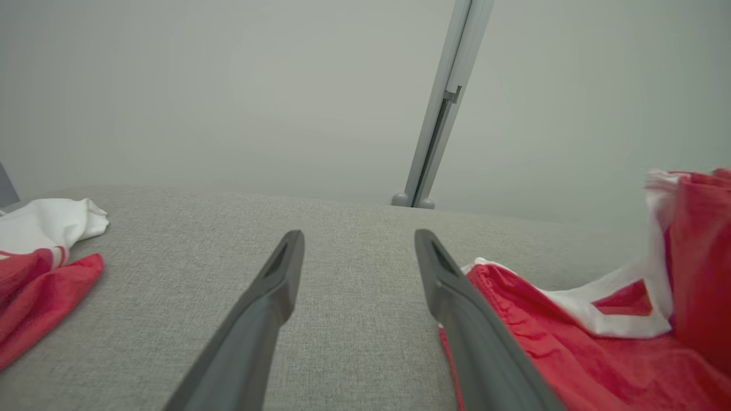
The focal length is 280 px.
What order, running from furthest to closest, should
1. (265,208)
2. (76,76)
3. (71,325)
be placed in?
(76,76), (265,208), (71,325)

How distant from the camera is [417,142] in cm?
64.7

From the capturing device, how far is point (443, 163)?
66.6 centimetres

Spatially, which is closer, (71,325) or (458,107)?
(71,325)

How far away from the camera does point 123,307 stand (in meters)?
0.184

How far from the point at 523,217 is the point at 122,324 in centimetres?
83.5

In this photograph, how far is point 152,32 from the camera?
0.492 meters

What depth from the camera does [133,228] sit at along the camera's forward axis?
260 millimetres

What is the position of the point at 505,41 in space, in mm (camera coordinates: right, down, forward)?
(270, -341, 531)

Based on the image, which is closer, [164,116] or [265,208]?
[265,208]

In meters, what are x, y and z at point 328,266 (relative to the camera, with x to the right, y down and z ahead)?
(-0.033, 0.043, 0.249)

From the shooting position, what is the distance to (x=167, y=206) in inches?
11.92

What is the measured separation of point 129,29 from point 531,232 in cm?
75.7

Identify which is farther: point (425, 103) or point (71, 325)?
point (425, 103)

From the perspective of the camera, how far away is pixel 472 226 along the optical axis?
0.369 m

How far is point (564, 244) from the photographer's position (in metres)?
0.364

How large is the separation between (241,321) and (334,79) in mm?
581

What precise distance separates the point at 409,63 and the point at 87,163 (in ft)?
2.439

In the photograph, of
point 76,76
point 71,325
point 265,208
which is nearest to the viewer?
point 71,325

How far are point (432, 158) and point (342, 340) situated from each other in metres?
0.552

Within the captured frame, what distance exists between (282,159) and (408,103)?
0.305 m

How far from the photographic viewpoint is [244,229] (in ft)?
0.924

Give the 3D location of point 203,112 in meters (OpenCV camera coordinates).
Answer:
(-0.336, -0.220, 0.573)
